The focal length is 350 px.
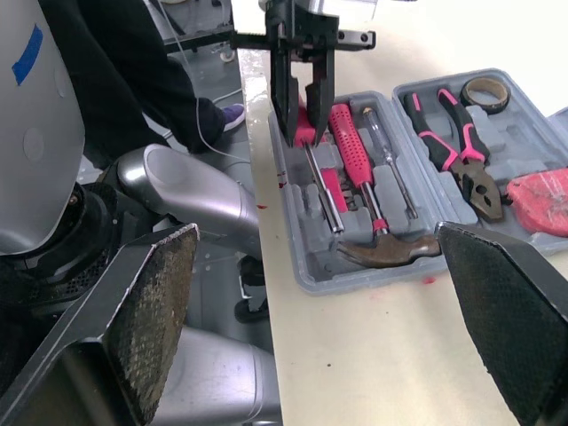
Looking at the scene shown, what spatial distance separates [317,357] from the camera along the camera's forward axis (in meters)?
0.234

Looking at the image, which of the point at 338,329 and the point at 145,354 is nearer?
the point at 145,354

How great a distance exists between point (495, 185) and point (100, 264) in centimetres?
34.7

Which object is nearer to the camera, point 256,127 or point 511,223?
point 511,223

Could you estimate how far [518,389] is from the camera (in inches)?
2.65

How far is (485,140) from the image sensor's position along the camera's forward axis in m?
0.303

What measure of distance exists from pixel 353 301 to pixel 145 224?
0.838ft

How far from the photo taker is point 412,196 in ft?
0.925

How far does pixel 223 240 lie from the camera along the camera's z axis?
20.35 inches

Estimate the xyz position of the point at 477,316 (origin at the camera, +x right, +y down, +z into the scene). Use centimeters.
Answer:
(4.5, 2.4, 8.2)

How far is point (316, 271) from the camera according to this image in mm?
258

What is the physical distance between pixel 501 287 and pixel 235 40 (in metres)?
0.249

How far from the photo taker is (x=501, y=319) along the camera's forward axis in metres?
0.072

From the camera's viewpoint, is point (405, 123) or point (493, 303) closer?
point (493, 303)

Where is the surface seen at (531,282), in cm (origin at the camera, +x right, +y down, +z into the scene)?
(4.5, 1.3, 6.3)

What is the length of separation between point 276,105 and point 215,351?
25.4 centimetres

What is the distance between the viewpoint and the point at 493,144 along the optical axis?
301mm

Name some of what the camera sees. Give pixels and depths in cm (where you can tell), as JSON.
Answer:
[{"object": "red tape measure", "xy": [542, 190], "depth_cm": 26.6}, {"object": "tape roll", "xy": [486, 89], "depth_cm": 34.3}, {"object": "pliers", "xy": [480, 188], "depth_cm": 28.0}, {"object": "thin clear-handled screwdriver", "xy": [387, 160]}, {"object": "open tool case", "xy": [306, 257], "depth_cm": 26.3}]
